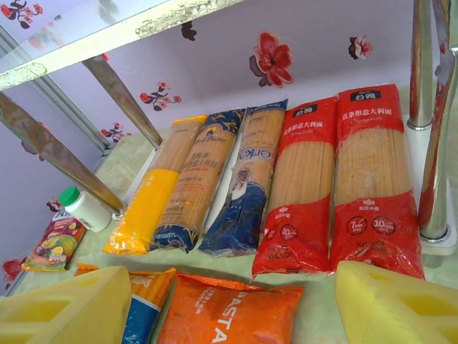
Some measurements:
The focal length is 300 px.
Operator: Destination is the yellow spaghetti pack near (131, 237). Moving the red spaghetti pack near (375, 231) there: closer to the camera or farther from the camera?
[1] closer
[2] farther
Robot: 2
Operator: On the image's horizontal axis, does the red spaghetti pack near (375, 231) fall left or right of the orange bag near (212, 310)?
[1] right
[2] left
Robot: 1
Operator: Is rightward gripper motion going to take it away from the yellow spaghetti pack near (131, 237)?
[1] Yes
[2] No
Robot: 1
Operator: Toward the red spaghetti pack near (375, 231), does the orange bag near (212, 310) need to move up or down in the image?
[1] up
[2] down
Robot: 1
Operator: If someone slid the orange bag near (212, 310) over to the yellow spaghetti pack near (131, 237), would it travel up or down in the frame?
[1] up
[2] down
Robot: 1
